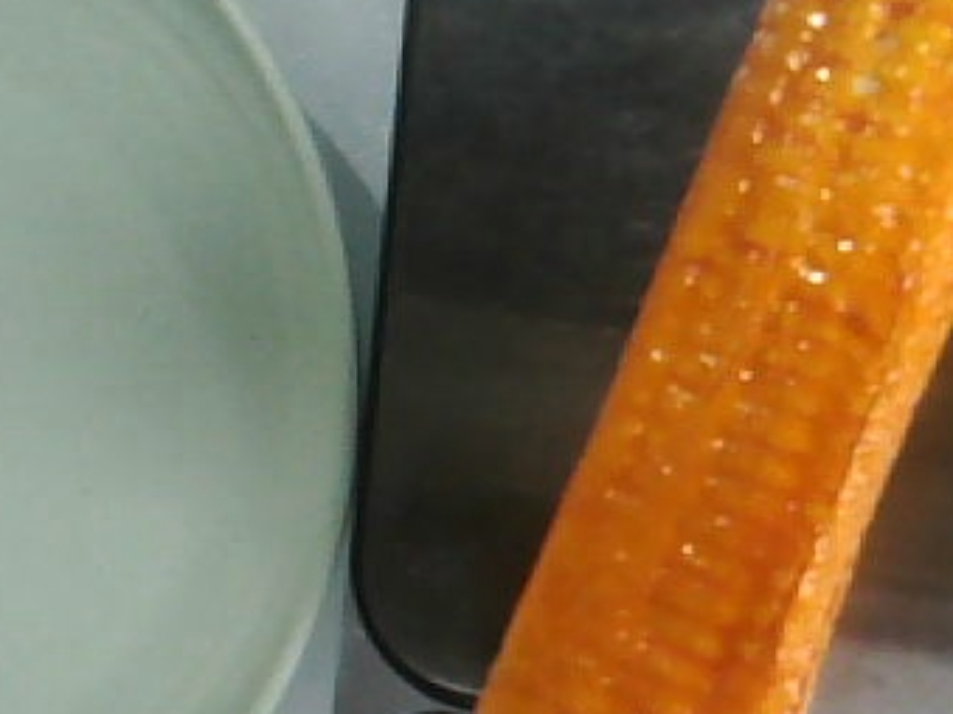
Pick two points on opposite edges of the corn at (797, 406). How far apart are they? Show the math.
Actual span: about 3.4 cm
Endpoints: (629, 344), (898, 444)
Apparent span = sqrt((898 - 629)^2 + (444 - 344)^2) = 287 px
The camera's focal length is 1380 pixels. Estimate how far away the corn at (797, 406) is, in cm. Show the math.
Depth = focal length * actual span / apparent span = 1380 * 3.4 / 287 = 16.3 cm
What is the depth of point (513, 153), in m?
0.204
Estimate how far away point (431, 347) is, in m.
0.207
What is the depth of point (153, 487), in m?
0.247
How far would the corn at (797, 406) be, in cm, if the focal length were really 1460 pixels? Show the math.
Depth = focal length * actual span / apparent span = 1460 * 3.4 / 287 = 17.3 cm
